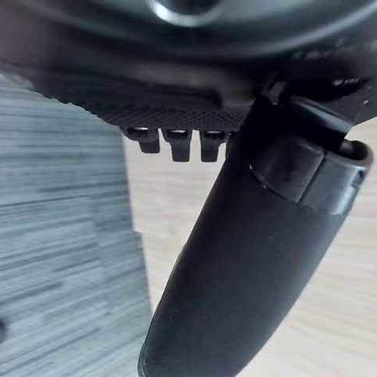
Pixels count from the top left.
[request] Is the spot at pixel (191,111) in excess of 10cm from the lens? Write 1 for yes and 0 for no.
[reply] 0
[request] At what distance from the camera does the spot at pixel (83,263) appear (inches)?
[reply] It's roughly 24.0in from the lens.
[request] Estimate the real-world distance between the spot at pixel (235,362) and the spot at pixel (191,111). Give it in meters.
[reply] About 0.070m.
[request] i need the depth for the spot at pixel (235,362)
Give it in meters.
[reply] I'd say 0.057m.
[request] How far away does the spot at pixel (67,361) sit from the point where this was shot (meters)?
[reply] I'd say 0.582m.
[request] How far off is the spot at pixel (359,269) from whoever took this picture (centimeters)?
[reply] Somewhere near 22.8cm.
